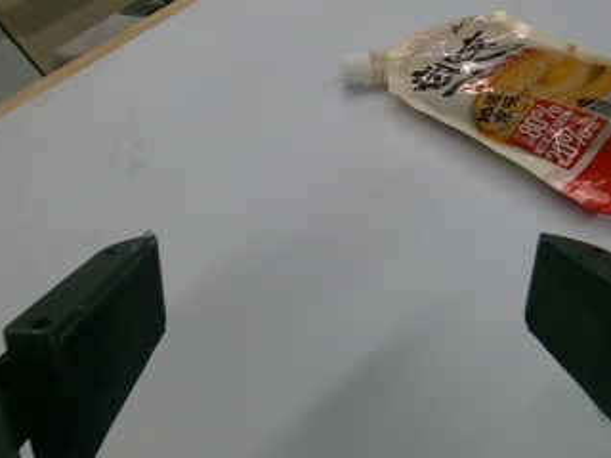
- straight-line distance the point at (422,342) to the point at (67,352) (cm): 12.6
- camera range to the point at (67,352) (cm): 6.0
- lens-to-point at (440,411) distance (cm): 14.1
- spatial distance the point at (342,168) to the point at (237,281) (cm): 8.0
